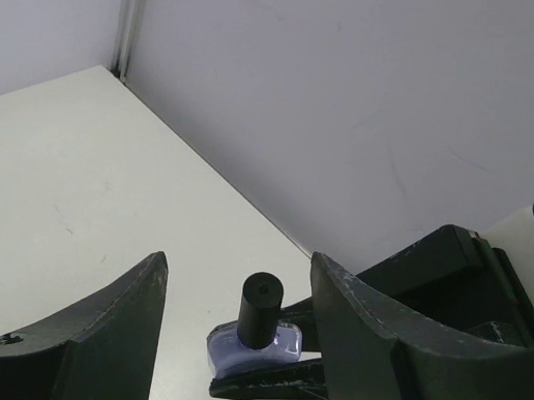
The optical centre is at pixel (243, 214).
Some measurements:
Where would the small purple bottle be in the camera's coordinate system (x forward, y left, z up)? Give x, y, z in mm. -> 162, -4, -51
